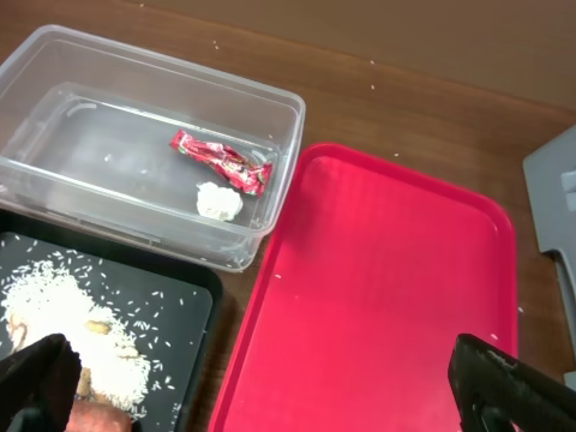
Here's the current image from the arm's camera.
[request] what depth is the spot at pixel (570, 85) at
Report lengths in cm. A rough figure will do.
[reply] approximately 66 centimeters
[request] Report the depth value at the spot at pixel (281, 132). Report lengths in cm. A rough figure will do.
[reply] approximately 48 centimeters
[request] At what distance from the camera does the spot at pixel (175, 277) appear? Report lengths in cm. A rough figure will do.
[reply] approximately 42 centimeters
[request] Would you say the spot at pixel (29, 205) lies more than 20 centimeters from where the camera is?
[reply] yes
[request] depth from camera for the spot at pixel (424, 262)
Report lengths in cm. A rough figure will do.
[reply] approximately 49 centimeters
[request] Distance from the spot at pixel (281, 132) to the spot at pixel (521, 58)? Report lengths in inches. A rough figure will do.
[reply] approximately 17 inches
